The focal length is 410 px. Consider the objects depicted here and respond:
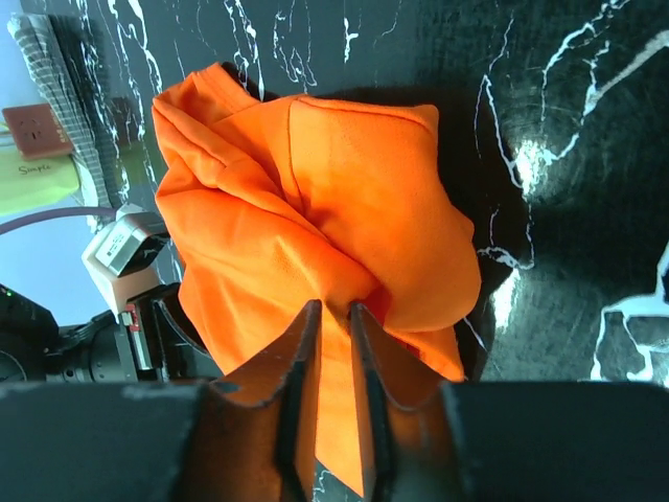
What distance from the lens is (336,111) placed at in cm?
15.0

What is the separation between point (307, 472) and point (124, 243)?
24.2 cm

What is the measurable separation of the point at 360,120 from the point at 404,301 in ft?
0.218

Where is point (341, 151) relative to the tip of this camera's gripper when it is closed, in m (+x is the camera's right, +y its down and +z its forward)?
(0.003, -0.058, 0.001)

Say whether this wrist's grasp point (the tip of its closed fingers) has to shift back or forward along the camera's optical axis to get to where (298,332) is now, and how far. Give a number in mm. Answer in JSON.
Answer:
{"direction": "back", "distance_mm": 40}

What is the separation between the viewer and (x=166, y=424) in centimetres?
3.2

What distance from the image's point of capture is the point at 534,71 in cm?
11.9

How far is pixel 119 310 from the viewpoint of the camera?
0.283 m

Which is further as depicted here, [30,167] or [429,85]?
[30,167]

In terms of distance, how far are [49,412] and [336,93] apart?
17.0cm

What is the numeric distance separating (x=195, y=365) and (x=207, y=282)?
4.39 inches

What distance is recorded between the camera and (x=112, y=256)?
0.281 m

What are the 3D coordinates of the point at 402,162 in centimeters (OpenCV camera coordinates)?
(2.2, -3.2, 14.0)

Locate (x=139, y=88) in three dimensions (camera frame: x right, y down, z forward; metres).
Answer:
(-0.165, -0.138, 0.336)

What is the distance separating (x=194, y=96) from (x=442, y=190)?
0.164m

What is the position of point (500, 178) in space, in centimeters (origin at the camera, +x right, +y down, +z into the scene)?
(5.4, -2.6, 13.8)

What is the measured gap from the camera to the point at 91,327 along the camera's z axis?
30.3 centimetres

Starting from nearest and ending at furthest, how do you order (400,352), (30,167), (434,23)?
(400,352) < (434,23) < (30,167)

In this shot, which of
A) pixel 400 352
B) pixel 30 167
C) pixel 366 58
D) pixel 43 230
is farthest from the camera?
pixel 43 230

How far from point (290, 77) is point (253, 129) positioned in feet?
0.103

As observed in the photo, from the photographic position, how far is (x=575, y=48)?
110 mm

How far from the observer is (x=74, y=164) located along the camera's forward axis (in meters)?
0.561

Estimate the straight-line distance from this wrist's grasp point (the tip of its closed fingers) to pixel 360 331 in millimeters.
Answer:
38

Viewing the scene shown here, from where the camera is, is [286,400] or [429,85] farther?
[429,85]

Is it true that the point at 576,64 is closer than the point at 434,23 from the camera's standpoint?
Yes

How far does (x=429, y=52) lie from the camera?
0.462 feet

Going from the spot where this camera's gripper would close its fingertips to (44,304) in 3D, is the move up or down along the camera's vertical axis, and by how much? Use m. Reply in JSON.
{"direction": "down", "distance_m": 0.063}
